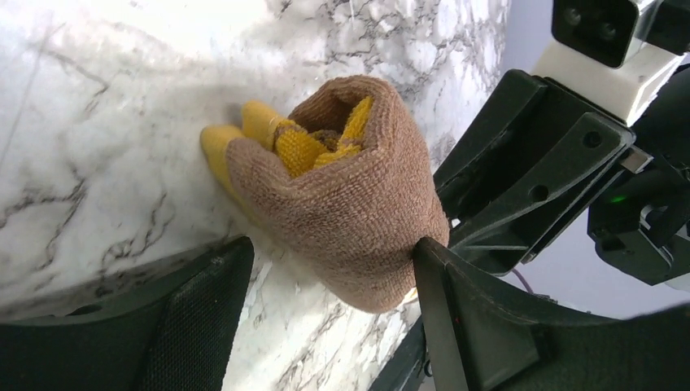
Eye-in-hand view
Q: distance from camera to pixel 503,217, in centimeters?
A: Around 17.5 cm.
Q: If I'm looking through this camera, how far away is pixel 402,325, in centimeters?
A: Around 37.7 cm.
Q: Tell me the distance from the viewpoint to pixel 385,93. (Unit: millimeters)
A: Around 109 mm.
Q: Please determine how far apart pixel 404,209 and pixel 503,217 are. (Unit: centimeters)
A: Around 8.0 cm.
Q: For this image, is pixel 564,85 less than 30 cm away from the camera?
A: Yes.
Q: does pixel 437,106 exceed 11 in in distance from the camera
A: Yes.
